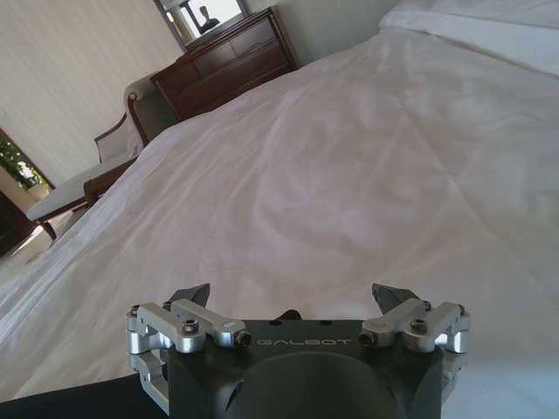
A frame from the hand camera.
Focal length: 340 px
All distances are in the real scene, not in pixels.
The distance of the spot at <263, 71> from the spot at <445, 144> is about 8.6 ft.
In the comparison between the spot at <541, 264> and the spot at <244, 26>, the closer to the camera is the spot at <541, 264>.
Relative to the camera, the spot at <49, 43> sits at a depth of 10.7 ft.
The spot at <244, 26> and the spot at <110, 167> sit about 5.9 ft from each other.
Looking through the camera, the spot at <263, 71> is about 9.1 ft away.
